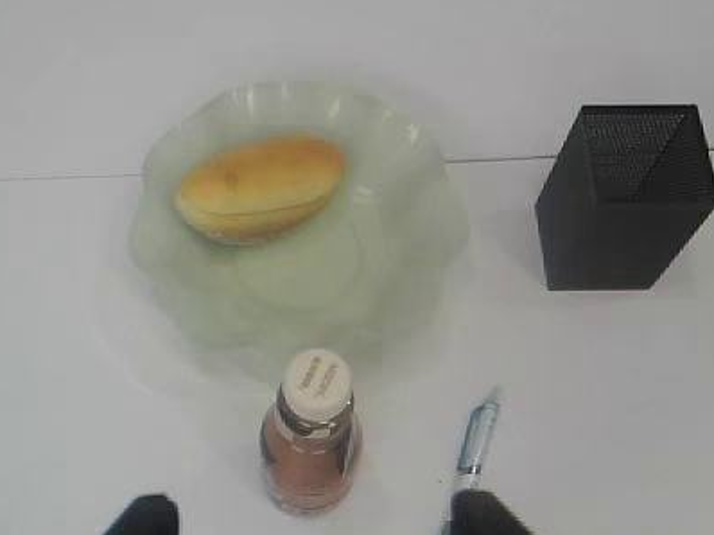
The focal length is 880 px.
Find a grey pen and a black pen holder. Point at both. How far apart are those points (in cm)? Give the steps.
Grey pen: at (481, 424), depth ≈ 55.7 cm
Black pen holder: at (609, 205), depth ≈ 51.2 cm
Offset in the image plane ≈ 14.6 cm
Depth offset = 55.7 − 51.2 = 4.5 cm
Distance = √(offset in the image plane² + depth offset²) = √(14.6² + 4.5²) = 15.3 cm
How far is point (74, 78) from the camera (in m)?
0.68
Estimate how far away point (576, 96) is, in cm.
67.4
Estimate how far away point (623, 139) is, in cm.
56.4
